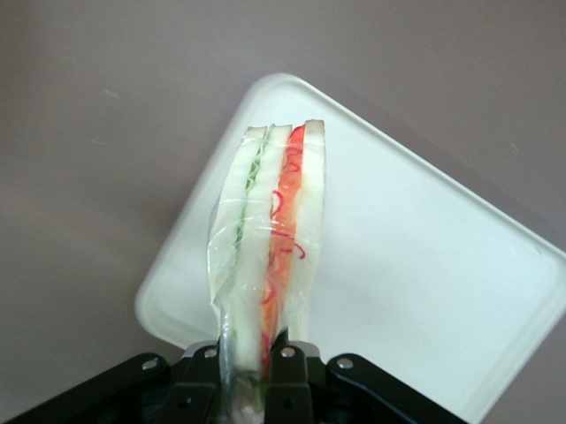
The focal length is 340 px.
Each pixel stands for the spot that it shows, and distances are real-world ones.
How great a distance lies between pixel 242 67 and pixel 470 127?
21.2 cm

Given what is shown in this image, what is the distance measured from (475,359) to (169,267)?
328 mm

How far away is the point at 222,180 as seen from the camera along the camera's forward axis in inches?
11.87

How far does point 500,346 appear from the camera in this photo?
14.17 inches

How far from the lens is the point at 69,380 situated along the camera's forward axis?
331 mm

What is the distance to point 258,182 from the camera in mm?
158

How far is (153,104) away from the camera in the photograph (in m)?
0.289

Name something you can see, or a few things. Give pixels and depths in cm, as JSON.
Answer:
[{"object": "tray", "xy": [415, 265], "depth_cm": 33.4}, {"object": "sandwich", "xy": [270, 238], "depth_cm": 13.9}]

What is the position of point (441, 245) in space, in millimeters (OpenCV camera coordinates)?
(152, 28, 332)

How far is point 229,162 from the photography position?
0.978ft

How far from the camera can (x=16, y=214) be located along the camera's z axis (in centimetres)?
29.7

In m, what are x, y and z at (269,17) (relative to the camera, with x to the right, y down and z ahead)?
(-0.013, -0.165, 0.283)

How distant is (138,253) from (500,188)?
0.346 metres

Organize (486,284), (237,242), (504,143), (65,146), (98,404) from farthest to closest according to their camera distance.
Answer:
(486,284), (504,143), (65,146), (237,242), (98,404)

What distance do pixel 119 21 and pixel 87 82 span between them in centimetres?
5.6

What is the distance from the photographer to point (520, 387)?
0.372 m

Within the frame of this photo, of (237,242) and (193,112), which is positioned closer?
(237,242)

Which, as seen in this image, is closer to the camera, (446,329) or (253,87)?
(253,87)
